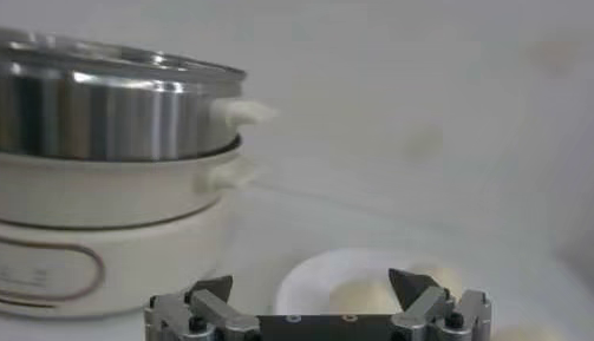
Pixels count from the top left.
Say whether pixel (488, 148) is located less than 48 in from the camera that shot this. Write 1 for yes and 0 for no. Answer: 1
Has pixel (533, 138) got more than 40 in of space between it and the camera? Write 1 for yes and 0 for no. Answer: 0
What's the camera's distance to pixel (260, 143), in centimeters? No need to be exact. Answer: about 71 cm
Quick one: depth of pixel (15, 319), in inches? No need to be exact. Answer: about 11 in
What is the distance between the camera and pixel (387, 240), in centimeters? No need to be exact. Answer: about 67 cm
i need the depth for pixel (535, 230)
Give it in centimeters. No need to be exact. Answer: about 62 cm
